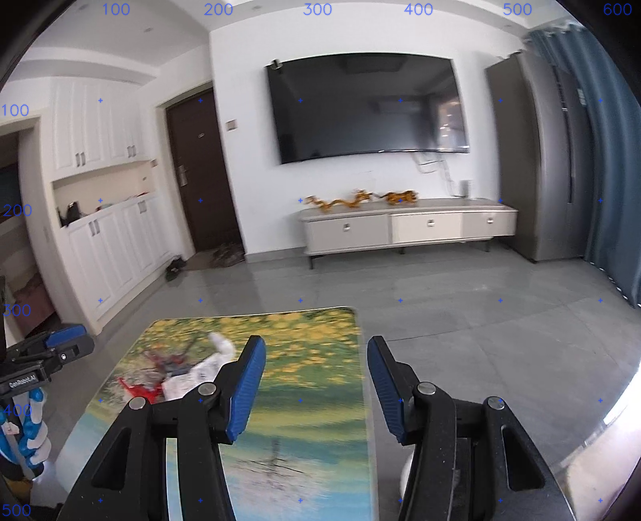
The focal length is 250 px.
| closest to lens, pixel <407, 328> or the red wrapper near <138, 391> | red wrapper near <138, 391> |
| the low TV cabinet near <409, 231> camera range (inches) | 66.7 |
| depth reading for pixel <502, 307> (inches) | 43.1 |
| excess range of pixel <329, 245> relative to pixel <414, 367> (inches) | 34.6 |
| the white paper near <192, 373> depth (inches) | 13.9 |
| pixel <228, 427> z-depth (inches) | 2.5 |
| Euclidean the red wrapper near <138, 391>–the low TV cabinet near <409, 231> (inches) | 70.2 |
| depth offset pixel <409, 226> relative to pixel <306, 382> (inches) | 51.1 |
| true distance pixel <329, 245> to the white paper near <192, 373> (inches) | 59.8 |
